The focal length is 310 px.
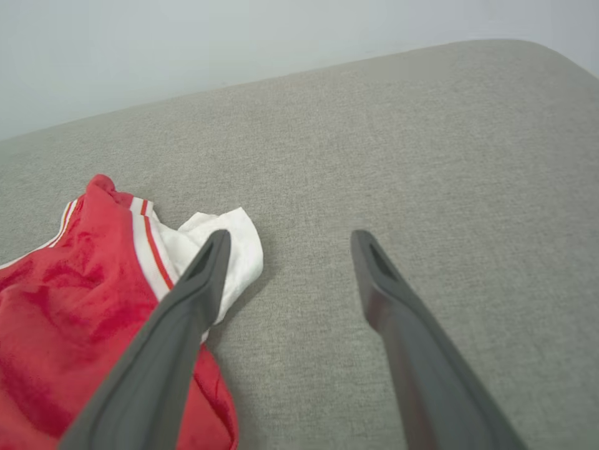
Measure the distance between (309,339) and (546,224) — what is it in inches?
6.62

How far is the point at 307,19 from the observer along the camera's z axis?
0.491m

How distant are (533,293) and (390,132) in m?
0.165

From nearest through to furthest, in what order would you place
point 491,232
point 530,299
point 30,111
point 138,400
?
1. point 138,400
2. point 530,299
3. point 491,232
4. point 30,111

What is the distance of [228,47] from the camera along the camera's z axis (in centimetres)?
51.3

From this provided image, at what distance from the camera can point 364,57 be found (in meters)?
0.538

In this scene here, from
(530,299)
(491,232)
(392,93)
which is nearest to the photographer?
(530,299)

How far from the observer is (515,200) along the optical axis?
0.212 m

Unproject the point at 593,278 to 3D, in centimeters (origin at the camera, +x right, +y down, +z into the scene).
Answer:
(16.7, 3.0, 17.3)

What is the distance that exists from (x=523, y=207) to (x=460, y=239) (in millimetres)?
52

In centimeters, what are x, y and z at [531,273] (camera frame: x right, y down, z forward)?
(13.6, 2.8, 18.0)

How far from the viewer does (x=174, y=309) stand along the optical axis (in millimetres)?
74

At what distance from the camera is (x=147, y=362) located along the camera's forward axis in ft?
0.201

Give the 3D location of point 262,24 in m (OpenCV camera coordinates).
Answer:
(-0.061, -0.331, 0.492)

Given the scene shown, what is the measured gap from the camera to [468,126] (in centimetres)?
26.6

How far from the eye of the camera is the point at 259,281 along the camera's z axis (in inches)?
7.85

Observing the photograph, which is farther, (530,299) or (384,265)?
(530,299)

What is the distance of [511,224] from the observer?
20.1cm

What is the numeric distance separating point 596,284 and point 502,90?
207 mm

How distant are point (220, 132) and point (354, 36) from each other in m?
0.345

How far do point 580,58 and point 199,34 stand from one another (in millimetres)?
684

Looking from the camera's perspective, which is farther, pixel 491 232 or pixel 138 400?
pixel 491 232

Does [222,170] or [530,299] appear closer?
[530,299]
